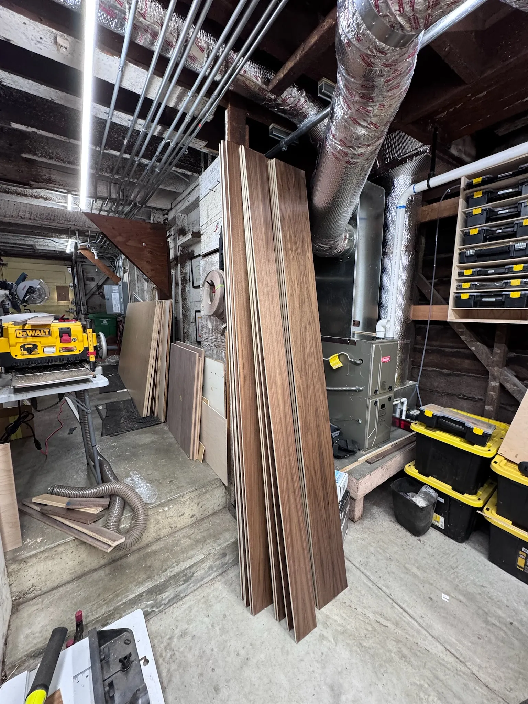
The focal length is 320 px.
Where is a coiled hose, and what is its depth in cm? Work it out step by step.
Position in the image: (108, 490)
Endpoints: (76, 391), (138, 542)
Span in pixels = √((138 − 76)² + (542 − 391)²) = 163 px
Physical span ≈ 94.1 cm
Distance from the camera = focal length × physical span / span in pixels = 320 × 94.1 / 163 = 184.7 cm
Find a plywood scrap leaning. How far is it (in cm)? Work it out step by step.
Position in the image: (307, 377)
Endpoints: (282, 163), (328, 599)
Span in pixels = √((328 − 282)² + (599 − 163)²) = 438 px
Physical span ≈ 238.5 cm
Distance from the camera = focal length × physical span / span in pixels = 320 × 238.5 / 438 = 174.2 cm
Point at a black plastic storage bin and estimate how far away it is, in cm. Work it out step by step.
Position in the image: (456, 457)
Endpoints: (416, 453), (492, 459)
Span in pixels = √((492 − 416)² + (459 − 453)²) = 76 px
Physical span ≈ 48.8 cm
Distance from the camera = focal length × physical span / span in pixels = 320 × 48.8 / 76 = 205.5 cm
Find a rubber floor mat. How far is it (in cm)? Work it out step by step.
Position in the image: (124, 418)
Endpoints: (103, 419), (158, 418)
Span in pixels = √((158 − 103)² + (419 − 418)²) = 55 px
Physical span ≈ 51.2 cm
Distance from the camera = focal length × physical span / span in pixels = 320 × 51.2 / 55 = 297.9 cm
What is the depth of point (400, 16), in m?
1.056
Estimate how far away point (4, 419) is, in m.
2.325
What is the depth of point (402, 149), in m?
2.298
